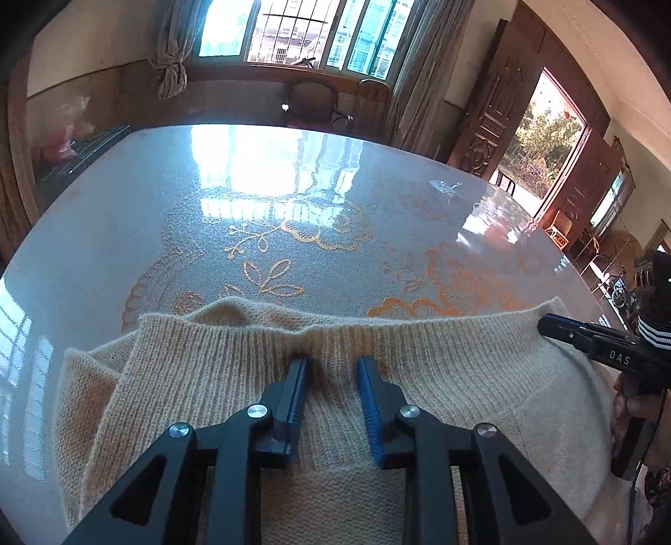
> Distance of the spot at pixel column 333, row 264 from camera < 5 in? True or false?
false
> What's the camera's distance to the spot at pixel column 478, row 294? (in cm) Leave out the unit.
27
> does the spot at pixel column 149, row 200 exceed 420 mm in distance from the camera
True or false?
false
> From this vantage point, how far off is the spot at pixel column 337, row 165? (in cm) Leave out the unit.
42
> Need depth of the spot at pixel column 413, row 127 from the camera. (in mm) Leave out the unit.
2260
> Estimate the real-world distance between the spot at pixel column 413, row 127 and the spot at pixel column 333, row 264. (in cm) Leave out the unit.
262
